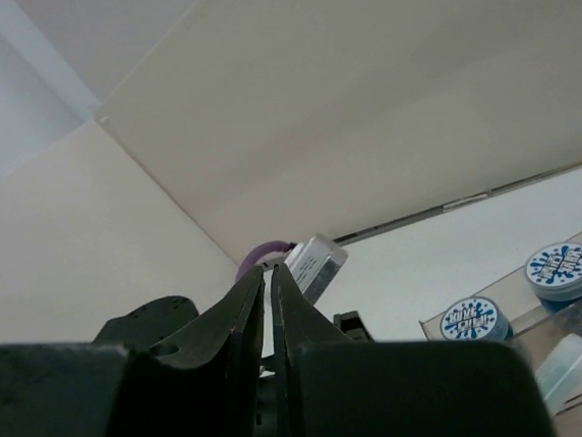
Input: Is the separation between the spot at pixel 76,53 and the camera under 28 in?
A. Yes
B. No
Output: B
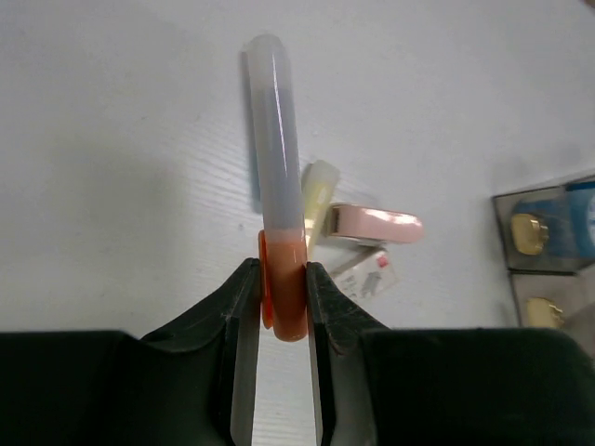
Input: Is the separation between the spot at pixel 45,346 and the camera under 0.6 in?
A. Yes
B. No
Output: B
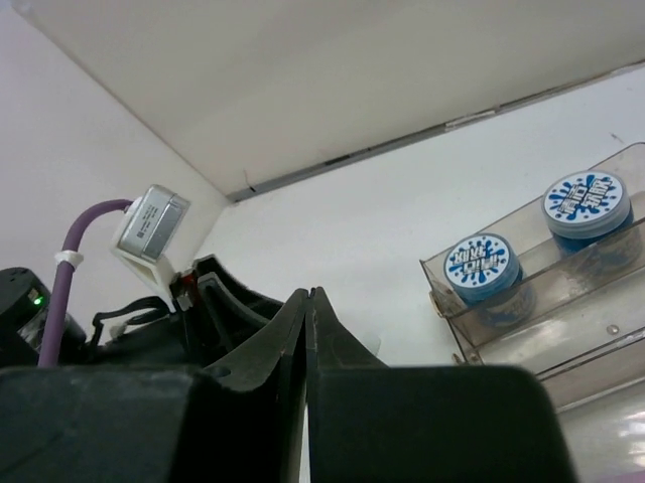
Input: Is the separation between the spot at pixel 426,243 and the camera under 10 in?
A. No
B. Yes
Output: A
